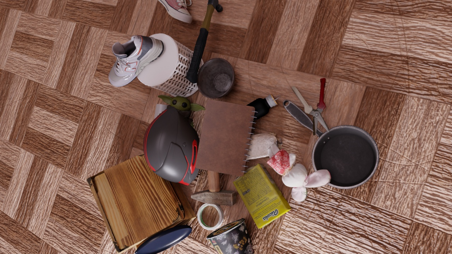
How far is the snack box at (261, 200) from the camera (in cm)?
105.3
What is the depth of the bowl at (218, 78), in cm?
115.4
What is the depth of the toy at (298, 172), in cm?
97.9
